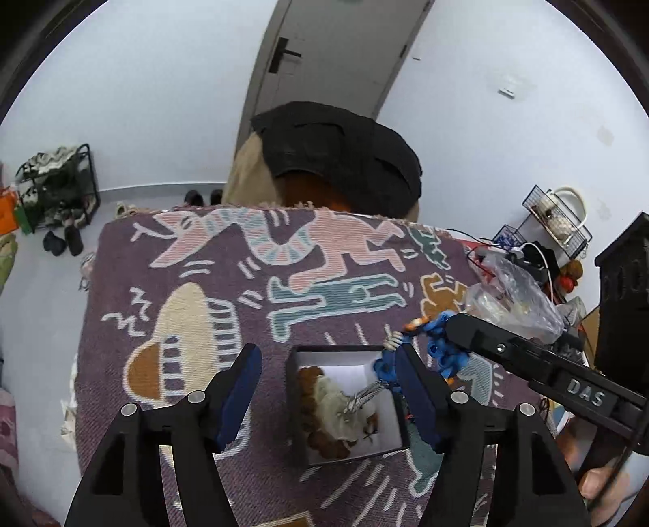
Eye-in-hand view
In the real scene, the surface at (381, 315) and the surface at (271, 136) are separated by 432mm, point to point.
In the real scene, the surface at (536, 329) and the surface at (428, 174) are separated by 1028mm, point to point.
In the real scene, the surface at (324, 142) and the surface at (299, 424) are separated by 548mm, point to point.
The z-distance from the camera to the surface at (271, 136) is 467mm.
Taking the surface at (536, 329) as the reference, the surface at (428, 174) is farther away by 781mm.
Depth comparison of the surface at (299, 424) and the surface at (381, 315): the farther is the surface at (381, 315).
Checking the surface at (347, 408) against the surface at (324, 142), the farther from the camera turns out to be the surface at (324, 142).
